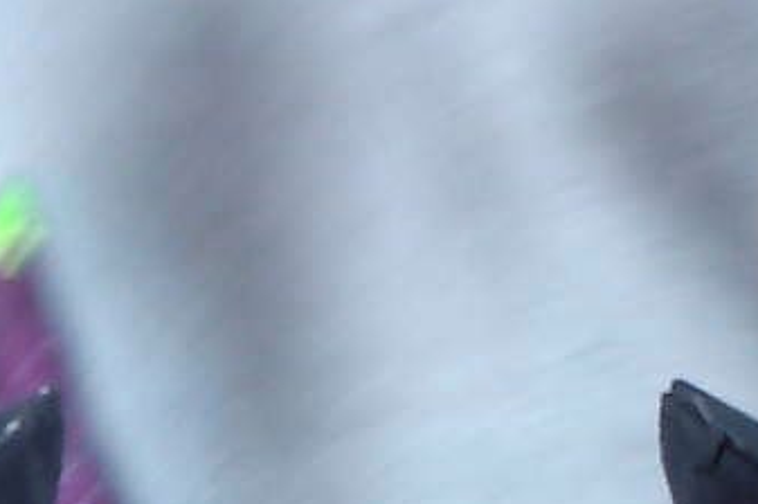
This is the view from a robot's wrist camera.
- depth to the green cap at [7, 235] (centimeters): 41
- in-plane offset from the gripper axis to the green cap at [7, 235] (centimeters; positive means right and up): (-14, -8)
